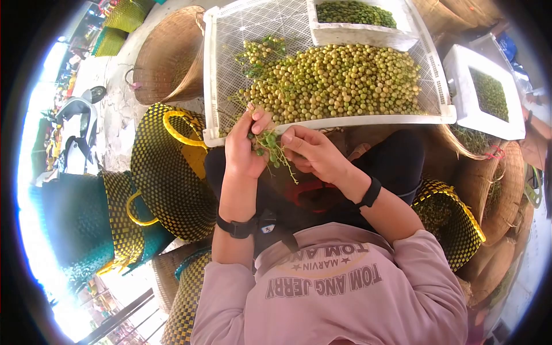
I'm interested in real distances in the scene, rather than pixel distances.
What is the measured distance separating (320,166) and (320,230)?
0.164 m

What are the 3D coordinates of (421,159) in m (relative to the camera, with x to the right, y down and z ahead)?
(0.398, -0.062, 0.428)

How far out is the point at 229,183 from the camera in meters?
0.275

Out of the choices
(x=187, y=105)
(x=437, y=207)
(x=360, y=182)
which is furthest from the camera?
(x=187, y=105)

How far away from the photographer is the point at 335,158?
267mm

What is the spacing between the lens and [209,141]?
487 mm

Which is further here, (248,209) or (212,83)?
(212,83)

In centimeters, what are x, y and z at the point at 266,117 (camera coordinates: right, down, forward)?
(-3.7, -9.9, 26.8)

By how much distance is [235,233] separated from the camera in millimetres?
302

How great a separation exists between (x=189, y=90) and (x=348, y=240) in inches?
36.14

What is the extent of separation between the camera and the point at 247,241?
32.5 centimetres

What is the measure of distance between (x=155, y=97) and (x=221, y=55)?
62.0cm

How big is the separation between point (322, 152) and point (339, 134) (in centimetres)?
63.6

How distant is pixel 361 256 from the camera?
8.99 inches

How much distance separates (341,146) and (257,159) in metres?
0.692

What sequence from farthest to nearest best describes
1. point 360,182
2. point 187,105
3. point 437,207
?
1. point 187,105
2. point 437,207
3. point 360,182

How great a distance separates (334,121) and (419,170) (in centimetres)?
29.8

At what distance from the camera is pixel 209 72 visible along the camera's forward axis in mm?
481

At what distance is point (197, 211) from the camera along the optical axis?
3.127 ft

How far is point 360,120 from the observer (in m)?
0.430

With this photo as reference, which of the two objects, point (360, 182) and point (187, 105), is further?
point (187, 105)

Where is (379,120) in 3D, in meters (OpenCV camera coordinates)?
(0.245, -0.163, 0.422)
